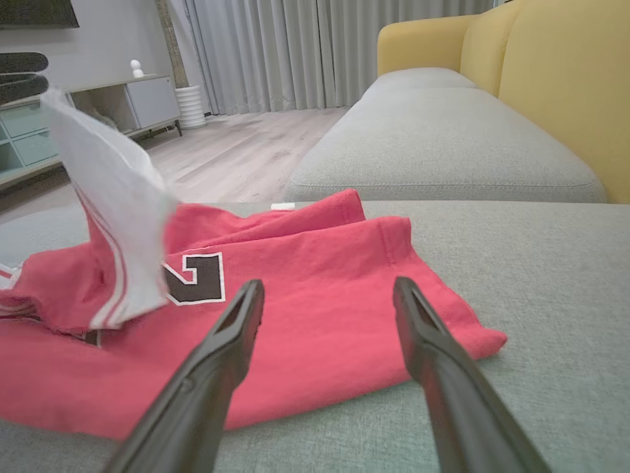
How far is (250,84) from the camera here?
11.834 feet

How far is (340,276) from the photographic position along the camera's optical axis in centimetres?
23.4

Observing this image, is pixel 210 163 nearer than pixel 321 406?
No

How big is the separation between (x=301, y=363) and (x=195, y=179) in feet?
5.87

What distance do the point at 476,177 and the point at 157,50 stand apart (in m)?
3.43

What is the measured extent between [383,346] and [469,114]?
0.80 m

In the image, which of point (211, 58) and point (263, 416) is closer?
point (263, 416)

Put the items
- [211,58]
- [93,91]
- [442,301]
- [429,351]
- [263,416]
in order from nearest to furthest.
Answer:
[429,351] < [263,416] < [442,301] < [93,91] < [211,58]

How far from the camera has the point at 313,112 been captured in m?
3.34

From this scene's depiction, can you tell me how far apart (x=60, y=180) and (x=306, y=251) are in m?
2.44

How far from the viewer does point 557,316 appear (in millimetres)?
186

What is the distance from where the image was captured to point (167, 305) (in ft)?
0.69

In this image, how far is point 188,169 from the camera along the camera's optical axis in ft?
6.48

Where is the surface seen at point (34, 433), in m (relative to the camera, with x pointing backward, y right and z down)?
(-0.162, -0.151, 0.105)

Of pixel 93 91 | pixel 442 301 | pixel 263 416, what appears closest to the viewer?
pixel 263 416

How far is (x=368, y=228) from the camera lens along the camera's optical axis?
24.6 centimetres

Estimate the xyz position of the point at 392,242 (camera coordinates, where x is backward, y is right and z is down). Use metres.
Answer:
(-0.243, 0.058, 0.004)

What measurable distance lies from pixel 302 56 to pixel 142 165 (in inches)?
143.83

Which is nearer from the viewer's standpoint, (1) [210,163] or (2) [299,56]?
(1) [210,163]

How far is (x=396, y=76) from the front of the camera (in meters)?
2.03

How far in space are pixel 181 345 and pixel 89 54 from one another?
305.8cm

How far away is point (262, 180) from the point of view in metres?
1.66

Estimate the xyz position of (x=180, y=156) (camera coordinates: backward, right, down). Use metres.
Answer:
(-2.292, -0.924, -0.551)
